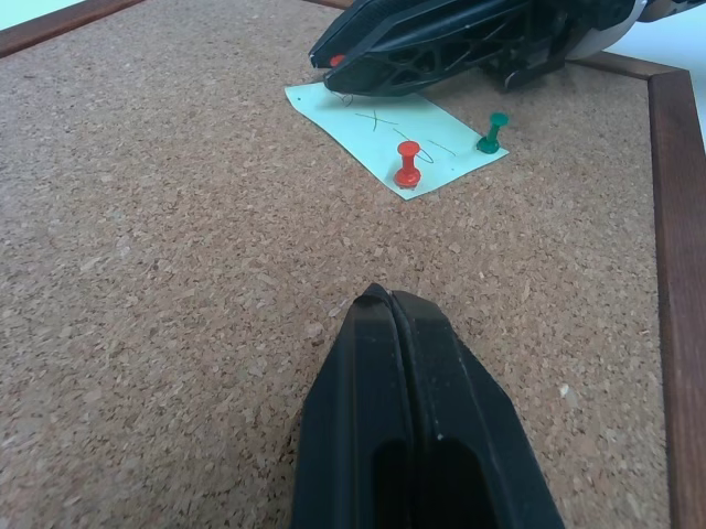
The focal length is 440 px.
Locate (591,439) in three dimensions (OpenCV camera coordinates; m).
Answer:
(0.050, 0.036, 0.090)

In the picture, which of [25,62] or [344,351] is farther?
[25,62]

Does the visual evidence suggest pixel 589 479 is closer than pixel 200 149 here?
Yes

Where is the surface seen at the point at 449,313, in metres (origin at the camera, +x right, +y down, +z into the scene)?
(0.024, 0.012, 0.109)

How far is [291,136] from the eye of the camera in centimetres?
15.6

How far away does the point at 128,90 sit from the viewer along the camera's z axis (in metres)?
0.170

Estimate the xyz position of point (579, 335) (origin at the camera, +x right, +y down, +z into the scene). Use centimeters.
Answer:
(5.6, 1.7, 10.7)

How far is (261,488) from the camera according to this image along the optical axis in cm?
8.0

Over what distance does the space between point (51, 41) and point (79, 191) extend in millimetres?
117

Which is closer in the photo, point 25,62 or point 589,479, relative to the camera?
point 589,479

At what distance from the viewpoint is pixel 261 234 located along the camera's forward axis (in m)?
0.123

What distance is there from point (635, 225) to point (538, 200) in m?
0.031

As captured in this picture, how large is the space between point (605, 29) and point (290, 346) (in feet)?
0.633

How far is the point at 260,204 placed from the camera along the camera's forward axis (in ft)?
0.430

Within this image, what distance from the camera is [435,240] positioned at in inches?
4.95

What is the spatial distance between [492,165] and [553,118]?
0.050m

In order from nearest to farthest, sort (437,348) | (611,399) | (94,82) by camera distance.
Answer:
(437,348) < (611,399) < (94,82)

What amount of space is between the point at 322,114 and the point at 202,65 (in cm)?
6.6

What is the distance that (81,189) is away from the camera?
0.131m

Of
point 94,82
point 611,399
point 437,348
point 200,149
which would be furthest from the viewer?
point 94,82

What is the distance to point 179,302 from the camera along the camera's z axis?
4.18 inches

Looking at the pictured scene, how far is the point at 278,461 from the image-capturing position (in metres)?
0.084

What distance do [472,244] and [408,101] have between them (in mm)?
80
